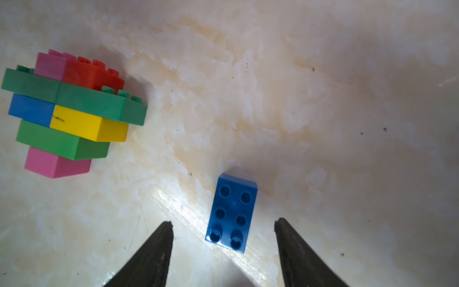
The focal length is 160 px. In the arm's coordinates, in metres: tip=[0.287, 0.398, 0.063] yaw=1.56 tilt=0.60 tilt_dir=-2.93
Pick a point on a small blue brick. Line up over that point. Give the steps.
Small blue brick: at (235, 197)
Where the gripper would land: (231, 215)
Gap right in the picture: about 0.003 m
Gap up in the picture: about 0.012 m
Picture right, in the arm's axes = (cos(yaw), sin(yaw)) = (cos(1.56), sin(1.56)) = (0.011, 1.000)
Picture up, in the arm's axes = (-sin(yaw), cos(yaw)) = (-1.000, 0.011)
Move = gap right * picture right + gap up * picture up = 0.003 * (0.011, 1.000) + 0.012 * (-1.000, 0.011) = (-0.012, 0.003) m
Target = tip + move = (0.287, 0.398) + (-0.012, 0.003) = (0.275, 0.401) m
Length of the move = sqrt((-0.012)^2 + 0.003^2) = 0.012 m
Already lined up (within 0.02 m)? 0.012 < 0.02, so yes
